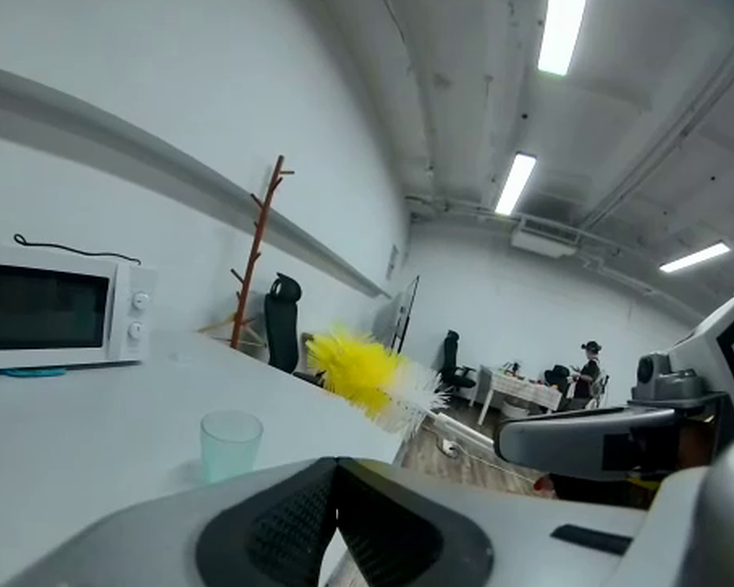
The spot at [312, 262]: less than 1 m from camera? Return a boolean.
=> False
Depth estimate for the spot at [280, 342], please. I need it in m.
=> 1.34
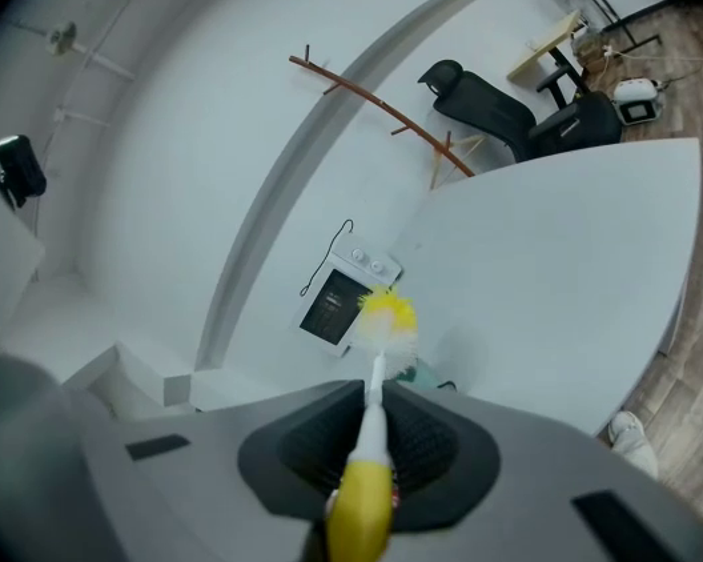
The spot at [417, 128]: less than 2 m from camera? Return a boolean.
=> True
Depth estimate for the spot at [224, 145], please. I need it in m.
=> 0.84
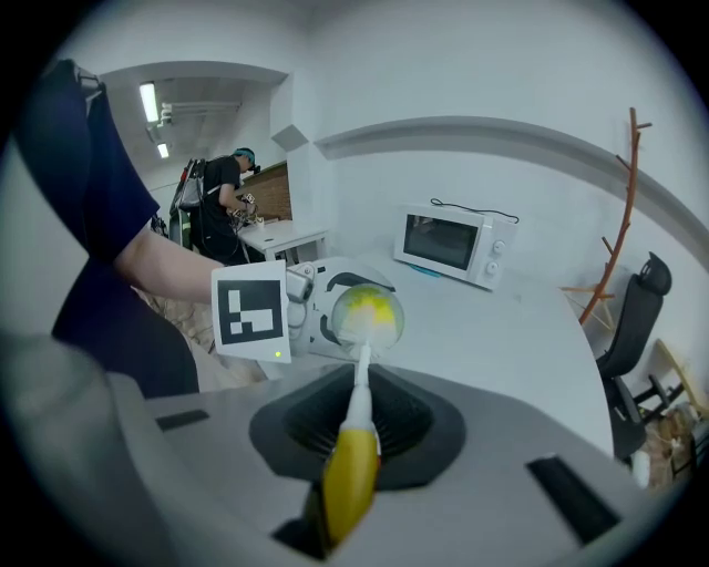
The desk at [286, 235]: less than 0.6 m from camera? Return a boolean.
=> False
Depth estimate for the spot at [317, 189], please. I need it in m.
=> 1.31
